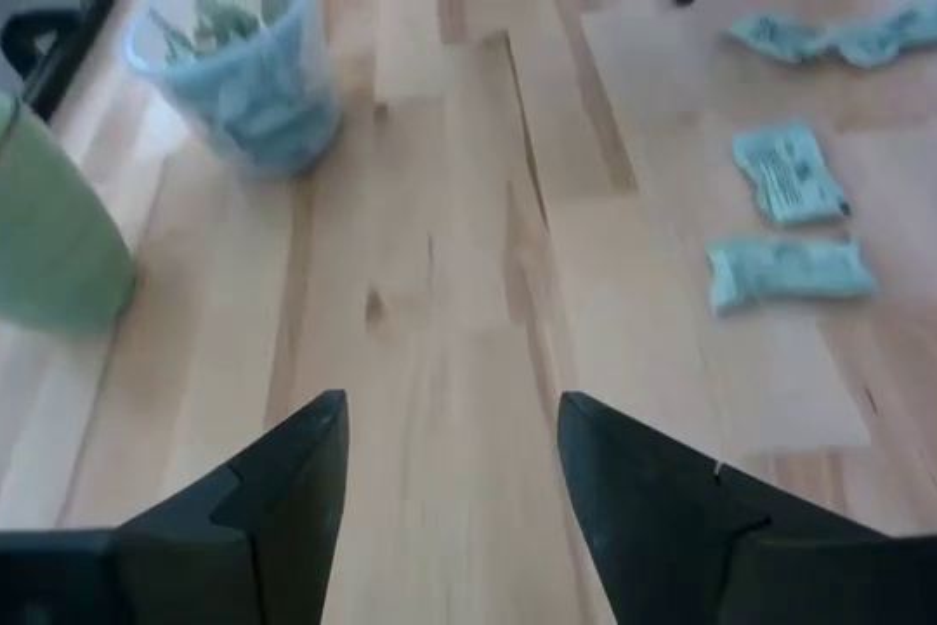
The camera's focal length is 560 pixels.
Question: Tell me how far into the scene the small pale green paper sachet @ 774,268 sits, measured from the camera. Roughly is fine. Don't use digits.
Answer: Twenty-two centimetres

Question: Which way is the small pale green paper sachet @ 774,268 from the fingertips, left or right, and how far? Roughly is fine. Don't use digits.
Answer: Thirteen centimetres to the right

